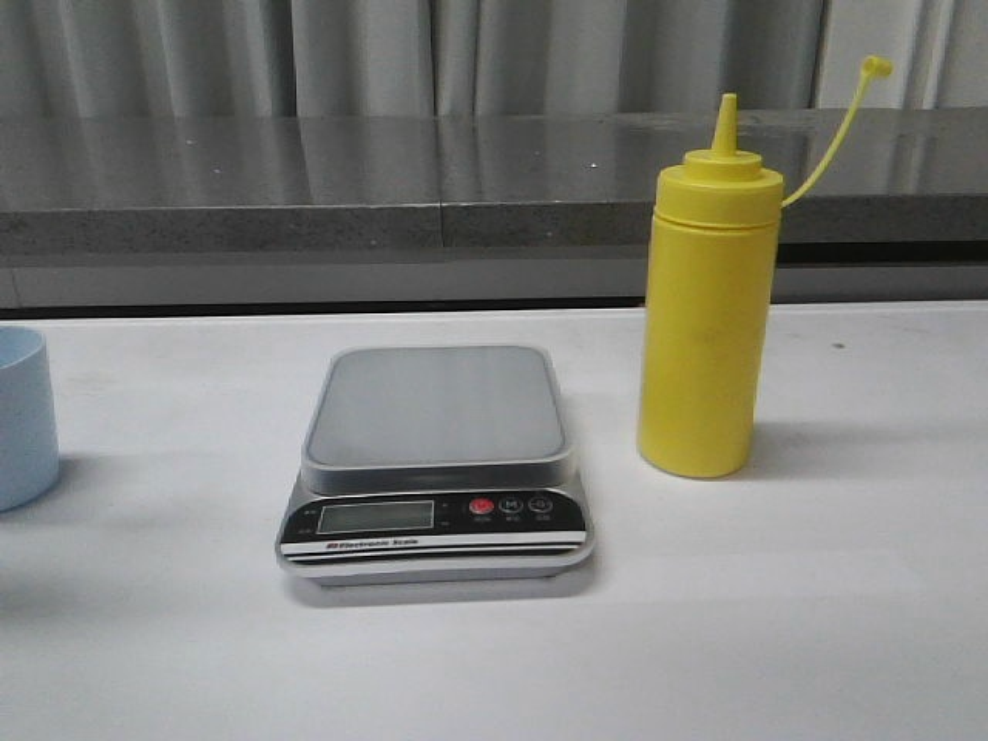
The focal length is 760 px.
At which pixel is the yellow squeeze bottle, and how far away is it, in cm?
(718, 216), 36.8 cm
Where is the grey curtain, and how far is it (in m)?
(60, 59), 1.260 m
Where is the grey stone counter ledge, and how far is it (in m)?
(893, 182), 1.230 m
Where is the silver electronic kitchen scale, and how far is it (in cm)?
(436, 485), 37.9 cm
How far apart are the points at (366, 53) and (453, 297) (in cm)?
71.5
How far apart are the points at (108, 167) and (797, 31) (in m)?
1.121
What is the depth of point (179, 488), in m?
0.420
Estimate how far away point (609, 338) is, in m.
0.600
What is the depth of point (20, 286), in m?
0.664
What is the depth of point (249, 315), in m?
0.651
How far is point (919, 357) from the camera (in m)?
0.555
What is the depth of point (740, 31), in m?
1.199
